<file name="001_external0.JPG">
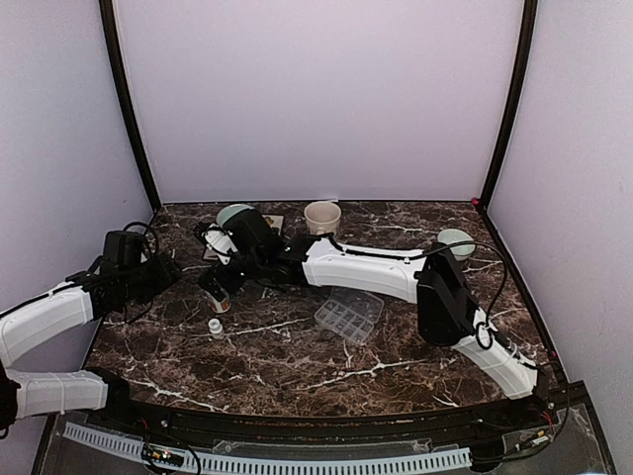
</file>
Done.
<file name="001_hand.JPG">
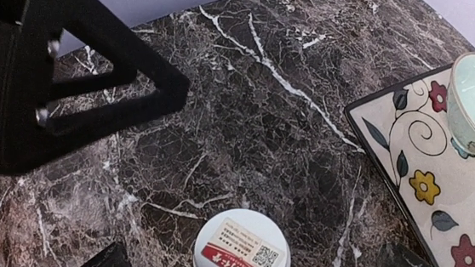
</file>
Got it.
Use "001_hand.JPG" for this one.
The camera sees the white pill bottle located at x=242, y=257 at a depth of 0.11 m.
